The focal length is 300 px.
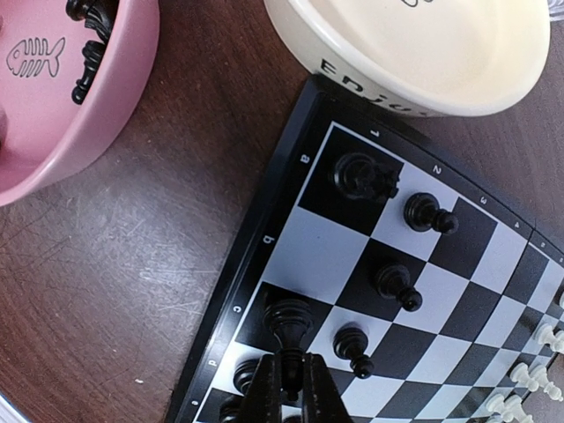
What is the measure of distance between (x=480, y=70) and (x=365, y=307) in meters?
0.119

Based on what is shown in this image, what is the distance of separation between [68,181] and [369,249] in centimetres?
13.4

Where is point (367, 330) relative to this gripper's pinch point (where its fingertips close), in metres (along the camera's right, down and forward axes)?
(0.035, 0.000, 0.031)

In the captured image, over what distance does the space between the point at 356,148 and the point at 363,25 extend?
2.01 inches

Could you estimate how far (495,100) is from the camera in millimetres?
85

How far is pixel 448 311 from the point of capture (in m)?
0.127

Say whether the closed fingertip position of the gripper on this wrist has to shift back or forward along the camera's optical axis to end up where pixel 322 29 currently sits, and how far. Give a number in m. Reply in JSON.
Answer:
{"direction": "back", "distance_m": 0.018}

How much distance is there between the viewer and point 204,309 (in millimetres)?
130

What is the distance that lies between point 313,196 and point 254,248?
0.028 metres

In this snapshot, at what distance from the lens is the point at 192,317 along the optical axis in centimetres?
13.0

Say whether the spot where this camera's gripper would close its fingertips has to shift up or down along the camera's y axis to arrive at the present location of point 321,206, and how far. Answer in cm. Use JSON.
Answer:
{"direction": "up", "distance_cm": 5.5}

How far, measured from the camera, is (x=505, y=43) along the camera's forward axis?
98 mm

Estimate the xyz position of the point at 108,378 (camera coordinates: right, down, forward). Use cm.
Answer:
(-10.4, 9.9, 13.4)

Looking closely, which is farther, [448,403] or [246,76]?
[448,403]

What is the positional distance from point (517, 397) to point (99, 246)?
0.305 meters

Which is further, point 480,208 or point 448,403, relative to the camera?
point 448,403

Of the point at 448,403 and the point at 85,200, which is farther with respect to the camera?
the point at 448,403

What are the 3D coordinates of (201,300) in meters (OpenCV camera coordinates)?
(-0.039, 0.041, 0.128)

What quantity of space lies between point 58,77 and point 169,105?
0.173 ft

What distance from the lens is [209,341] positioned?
115 mm

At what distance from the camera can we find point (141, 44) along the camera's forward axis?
3.34 inches

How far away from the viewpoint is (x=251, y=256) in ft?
0.358

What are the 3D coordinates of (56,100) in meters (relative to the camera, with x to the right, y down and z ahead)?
(-0.095, -0.045, 0.093)

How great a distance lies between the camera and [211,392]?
0.122 metres

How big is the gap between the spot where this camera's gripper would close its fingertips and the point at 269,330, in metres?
0.027
